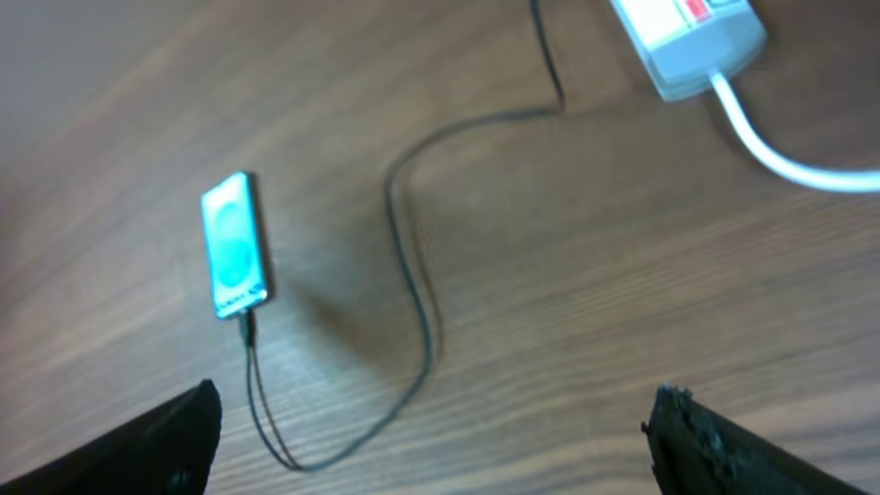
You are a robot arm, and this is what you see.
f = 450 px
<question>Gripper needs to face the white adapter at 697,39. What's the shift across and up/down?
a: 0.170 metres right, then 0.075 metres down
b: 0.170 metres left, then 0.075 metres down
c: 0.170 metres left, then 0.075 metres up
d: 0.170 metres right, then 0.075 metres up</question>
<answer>d: 0.170 metres right, then 0.075 metres up</answer>
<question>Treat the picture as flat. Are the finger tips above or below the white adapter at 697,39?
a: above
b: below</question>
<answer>b: below</answer>
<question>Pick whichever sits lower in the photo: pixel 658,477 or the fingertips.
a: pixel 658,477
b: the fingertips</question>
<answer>a: pixel 658,477</answer>
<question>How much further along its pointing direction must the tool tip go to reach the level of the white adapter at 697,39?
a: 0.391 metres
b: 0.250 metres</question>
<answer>b: 0.250 metres</answer>
